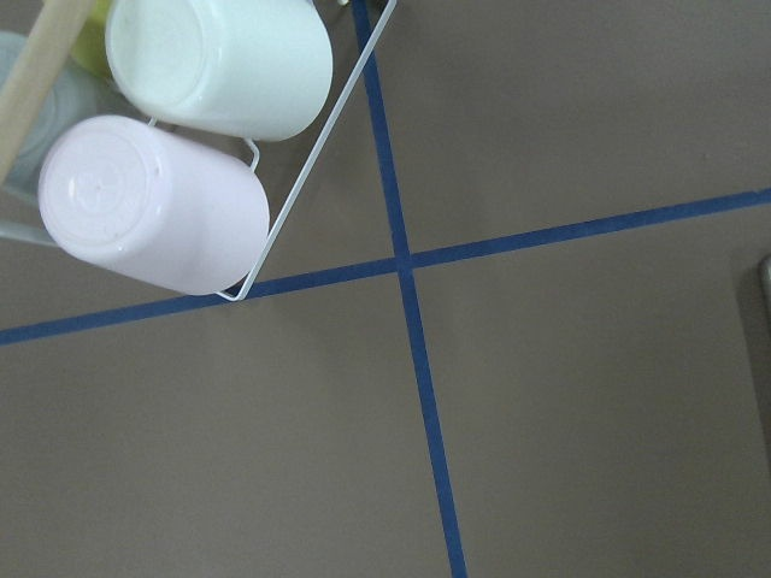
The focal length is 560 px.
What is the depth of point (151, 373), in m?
0.377
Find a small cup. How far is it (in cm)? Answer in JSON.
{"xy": [146, 204], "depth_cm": 21.3}
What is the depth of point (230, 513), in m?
0.375
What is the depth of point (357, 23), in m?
0.373
